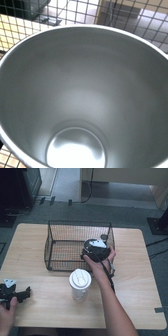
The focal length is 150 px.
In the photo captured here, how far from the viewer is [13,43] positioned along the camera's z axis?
0.967ft

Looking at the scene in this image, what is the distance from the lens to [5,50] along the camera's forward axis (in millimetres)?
278

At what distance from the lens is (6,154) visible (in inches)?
6.47

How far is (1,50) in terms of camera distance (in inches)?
10.50

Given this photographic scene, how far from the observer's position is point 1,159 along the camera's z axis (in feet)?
0.53
